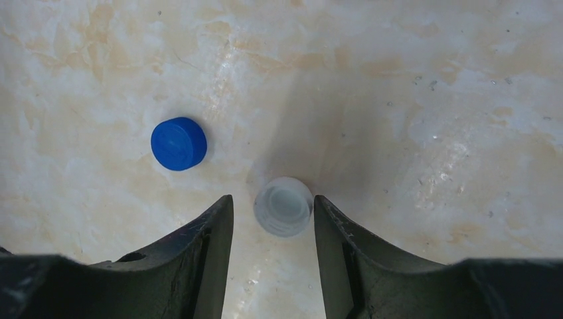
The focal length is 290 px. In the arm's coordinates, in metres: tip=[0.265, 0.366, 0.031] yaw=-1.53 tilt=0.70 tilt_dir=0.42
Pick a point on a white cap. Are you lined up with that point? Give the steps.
White cap: pixel (284, 206)
Where the gripper would land if lowered straight down: (275, 200)
Gap right in the picture ≈ 0.005 m
Gap up in the picture ≈ -0.003 m
Picture right, in the arm's axes = (cos(yaw), sin(yaw)) = (cos(-1.53), sin(-1.53)) = (0.041, -0.999)
Picture up, in the arm's axes = (-sin(yaw), cos(yaw)) = (0.999, 0.041)
Move = gap right × picture right + gap up × picture up = 0.005 × (0.041, -0.999) + (-0.003) × (0.999, 0.041) = (-0.003, -0.005) m
New position = tip + move = (0.265, 0.366) + (-0.003, -0.005) = (0.262, 0.361) m
Distance to move = √((-0.003)² + (-0.005)²) = 0.006 m
Lined up (within 0.02 m)? 0.006 < 0.02, so yes
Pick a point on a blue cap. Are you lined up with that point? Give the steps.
Blue cap: pixel (178, 142)
Where the gripper would land if lowered straight down: (275, 200)
Gap right in the picture ≈ -0.056 m
Gap up in the picture ≈ 0.027 m
Picture right, in the arm's axes = (cos(yaw), sin(yaw)) = (cos(-1.53), sin(-1.53)) = (0.041, -0.999)
Picture up, in the arm's axes = (-sin(yaw), cos(yaw)) = (0.999, 0.041)
Move = gap right × picture right + gap up × picture up = -0.056 × (0.041, -0.999) + 0.027 × (0.999, 0.041) = (0.025, 0.057) m
New position = tip + move = (0.265, 0.366) + (0.025, 0.057) = (0.290, 0.423) m
Distance to move = √(0.025² + 0.057²) = 0.062 m
Lined up (within 0.02 m)? 0.062 ≥ 0.02, so no
